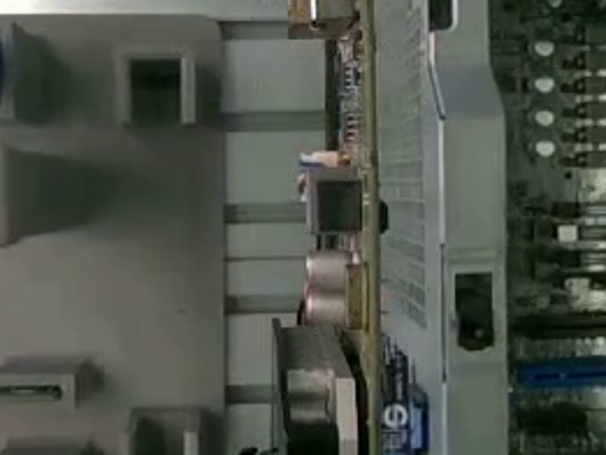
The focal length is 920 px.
Tell me the distance from the camera to pixel (198, 131).
a) 22.7 cm
b) 68.1 cm
c) 39.3 cm
Answer: c
Order pixel (258, 61) and pixel (323, 439) by distance to the camera: which is closest?
a) pixel (258, 61)
b) pixel (323, 439)
Answer: b
Range to pixel (145, 300)?
a) 39.5 cm
b) 20.1 cm
Answer: a
Depth estimate for pixel (523, 263), please.
a) 244.4 cm
b) 132.3 cm
c) 71.6 cm
d) 38.7 cm
Answer: d
Where along the depth axis is pixel (15, 70), counting from the camera?
a) 125.8 cm
b) 66.7 cm
c) 18.7 cm
d) 35.3 cm
Answer: d
From the viewpoint of this shot, is pixel (198, 342) under 80 cm away?
a) No
b) Yes
Answer: b
